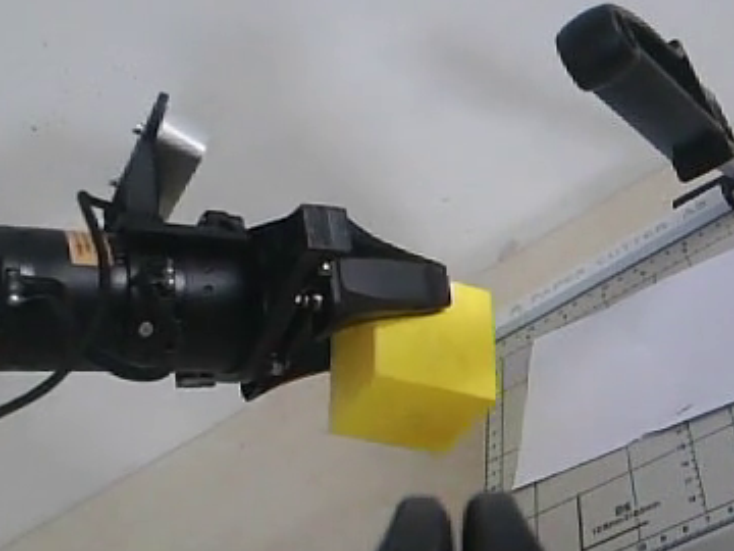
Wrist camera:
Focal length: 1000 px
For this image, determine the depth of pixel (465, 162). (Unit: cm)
~70.5 cm.
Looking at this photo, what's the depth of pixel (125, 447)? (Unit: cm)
~89.2 cm.
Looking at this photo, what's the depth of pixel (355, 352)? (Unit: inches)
~16.7 in.
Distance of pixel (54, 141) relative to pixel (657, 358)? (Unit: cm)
~46.4 cm.
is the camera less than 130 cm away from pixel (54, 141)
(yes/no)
Yes.
